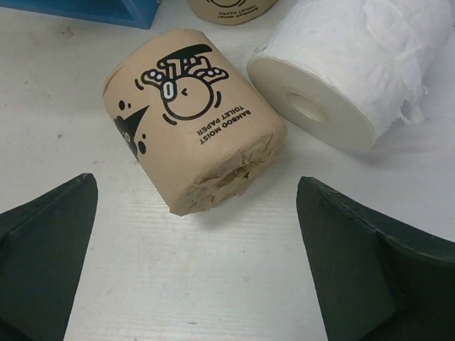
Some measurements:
[request] Which side should I shove the white roll seen at x=338, y=66 from, right or left, so it slides out of the frame across the closer side edge?
[reply] Left.
[request] In 'from the camera, the white roll seen at x=338, y=66 is on the ___ of the printed tan roll seen at x=201, y=129', which option is incorrect, right or left?
[reply] Left.
[request] Scanning the photo from top to bottom, which of the printed tan roll seen at x=201, y=129 or the white roll seen at x=338, y=66 would you reach first?
[reply] The white roll.
